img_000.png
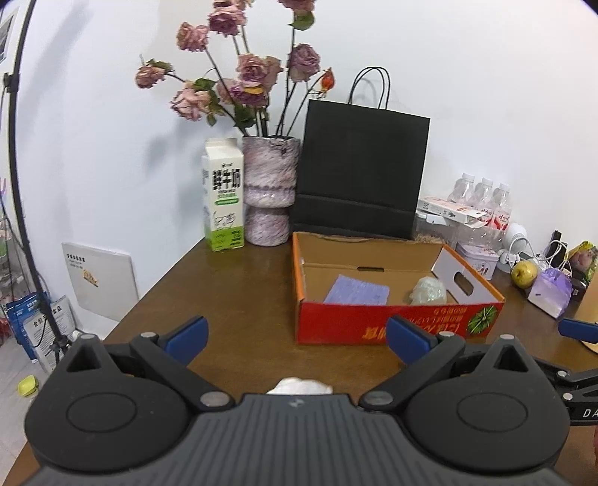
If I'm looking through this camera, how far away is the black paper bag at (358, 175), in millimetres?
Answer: About 543 mm.
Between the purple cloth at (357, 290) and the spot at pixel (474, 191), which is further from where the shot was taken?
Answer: I'd go with the spot at pixel (474, 191).
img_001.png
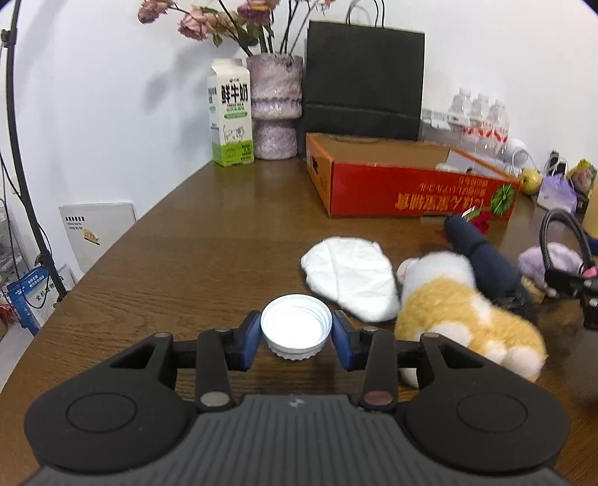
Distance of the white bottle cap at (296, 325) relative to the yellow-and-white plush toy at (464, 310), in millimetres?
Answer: I get 90 mm.
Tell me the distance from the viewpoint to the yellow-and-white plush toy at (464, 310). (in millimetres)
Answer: Depth: 124 mm.
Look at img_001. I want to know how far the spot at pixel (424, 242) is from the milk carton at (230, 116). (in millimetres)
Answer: Straight line: 436 mm.
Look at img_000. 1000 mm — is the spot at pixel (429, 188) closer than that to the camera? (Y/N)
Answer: Y
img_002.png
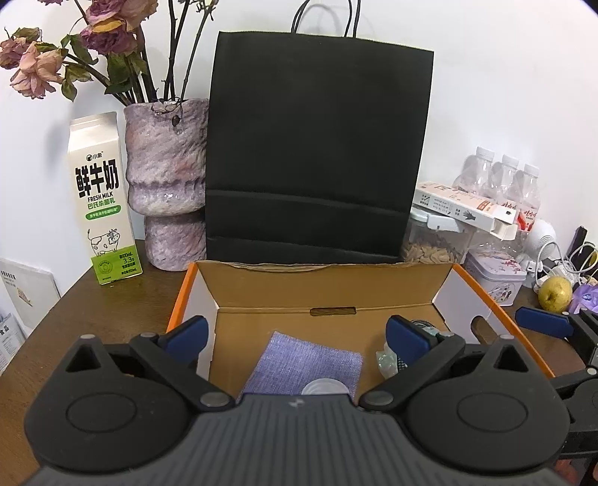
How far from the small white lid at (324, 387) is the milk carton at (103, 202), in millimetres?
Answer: Just about 336 mm.
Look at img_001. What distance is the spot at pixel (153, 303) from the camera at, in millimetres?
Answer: The spot at pixel (153, 303) sits about 209 mm away.
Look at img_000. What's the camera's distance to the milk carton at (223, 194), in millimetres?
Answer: Estimated at 542 mm.
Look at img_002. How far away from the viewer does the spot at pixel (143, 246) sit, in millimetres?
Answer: I'd estimate 410 mm.
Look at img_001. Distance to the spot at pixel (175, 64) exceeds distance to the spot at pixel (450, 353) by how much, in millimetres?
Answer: by 494 mm
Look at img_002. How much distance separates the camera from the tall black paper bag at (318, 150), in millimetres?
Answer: Roughly 302 mm.
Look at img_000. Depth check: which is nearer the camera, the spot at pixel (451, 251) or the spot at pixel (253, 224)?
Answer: I'd say the spot at pixel (451, 251).
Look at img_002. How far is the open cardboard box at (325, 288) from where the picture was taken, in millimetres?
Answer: Its depth is about 321 mm.
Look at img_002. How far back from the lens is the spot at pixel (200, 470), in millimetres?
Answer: About 36 mm.
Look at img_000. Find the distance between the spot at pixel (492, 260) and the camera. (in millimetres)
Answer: Maybe 541 mm.
